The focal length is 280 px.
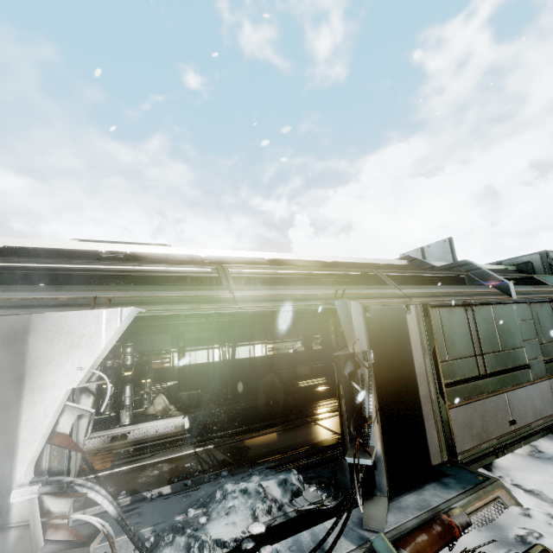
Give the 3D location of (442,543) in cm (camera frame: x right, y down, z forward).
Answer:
(186, 298, 309)

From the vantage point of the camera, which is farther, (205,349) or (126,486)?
(205,349)

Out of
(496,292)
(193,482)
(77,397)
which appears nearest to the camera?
(77,397)

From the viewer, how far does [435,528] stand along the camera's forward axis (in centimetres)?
319

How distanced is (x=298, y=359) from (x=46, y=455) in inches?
438

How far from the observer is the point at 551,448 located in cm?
537

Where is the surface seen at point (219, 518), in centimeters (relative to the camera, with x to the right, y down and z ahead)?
(-73, 312, 356)

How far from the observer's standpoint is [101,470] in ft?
20.8

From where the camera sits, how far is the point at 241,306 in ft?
13.0

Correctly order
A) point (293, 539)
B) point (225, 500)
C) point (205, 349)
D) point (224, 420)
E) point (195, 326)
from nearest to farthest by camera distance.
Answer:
1. point (293, 539)
2. point (225, 500)
3. point (224, 420)
4. point (195, 326)
5. point (205, 349)

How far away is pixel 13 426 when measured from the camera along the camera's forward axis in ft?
7.34

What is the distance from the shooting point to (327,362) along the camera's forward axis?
13.6 metres

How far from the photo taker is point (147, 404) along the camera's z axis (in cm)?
876

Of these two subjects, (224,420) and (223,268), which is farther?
(224,420)

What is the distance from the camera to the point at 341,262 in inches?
323

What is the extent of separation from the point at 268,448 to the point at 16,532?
564 cm

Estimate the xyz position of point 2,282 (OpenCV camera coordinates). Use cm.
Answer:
(-652, 15, 657)

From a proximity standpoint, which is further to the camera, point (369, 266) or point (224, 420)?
point (224, 420)

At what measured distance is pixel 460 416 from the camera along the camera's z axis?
489cm

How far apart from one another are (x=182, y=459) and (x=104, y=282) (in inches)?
196

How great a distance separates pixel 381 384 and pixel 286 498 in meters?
2.18

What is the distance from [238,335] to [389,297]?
8038 millimetres

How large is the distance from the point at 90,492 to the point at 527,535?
466 cm
